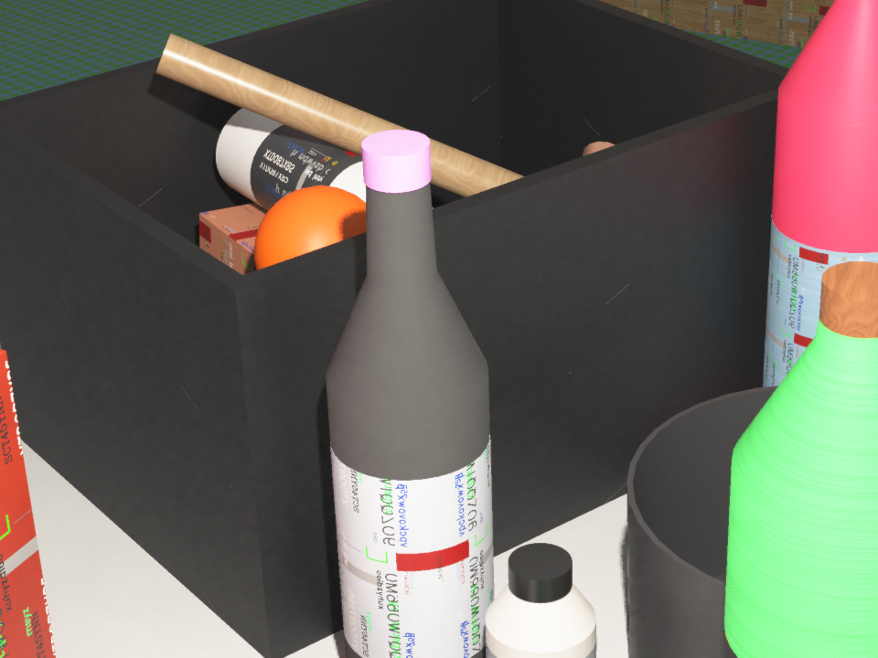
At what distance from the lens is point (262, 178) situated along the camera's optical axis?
114.2cm

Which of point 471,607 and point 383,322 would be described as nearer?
point 383,322

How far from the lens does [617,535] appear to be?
108.8cm

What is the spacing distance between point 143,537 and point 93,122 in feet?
0.834

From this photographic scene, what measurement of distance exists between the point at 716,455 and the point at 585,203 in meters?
0.151

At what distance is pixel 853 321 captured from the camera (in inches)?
26.55

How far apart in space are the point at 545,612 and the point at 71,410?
363mm

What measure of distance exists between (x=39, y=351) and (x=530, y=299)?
1.008 feet

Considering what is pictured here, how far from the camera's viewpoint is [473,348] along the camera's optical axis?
2.872ft

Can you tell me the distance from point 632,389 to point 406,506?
0.254 meters

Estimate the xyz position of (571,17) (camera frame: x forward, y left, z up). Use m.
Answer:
(1.250, -0.087, 0.204)

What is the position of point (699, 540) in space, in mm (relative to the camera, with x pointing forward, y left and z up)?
(1026, -140, -114)

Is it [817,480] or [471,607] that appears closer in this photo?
[817,480]

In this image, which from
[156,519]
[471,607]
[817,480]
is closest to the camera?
[817,480]

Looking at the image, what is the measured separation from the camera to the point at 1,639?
92.4cm

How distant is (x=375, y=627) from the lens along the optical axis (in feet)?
3.013

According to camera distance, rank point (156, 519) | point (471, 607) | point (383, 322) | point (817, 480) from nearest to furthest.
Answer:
point (817, 480) → point (383, 322) → point (471, 607) → point (156, 519)

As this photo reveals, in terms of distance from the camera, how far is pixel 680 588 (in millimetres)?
873

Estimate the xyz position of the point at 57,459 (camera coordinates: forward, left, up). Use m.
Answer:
(1.162, 0.233, -0.079)

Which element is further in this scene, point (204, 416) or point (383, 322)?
point (204, 416)

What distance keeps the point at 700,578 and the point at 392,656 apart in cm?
16.0

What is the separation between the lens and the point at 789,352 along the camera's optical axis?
43.21 inches

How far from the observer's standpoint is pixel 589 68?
1252 millimetres
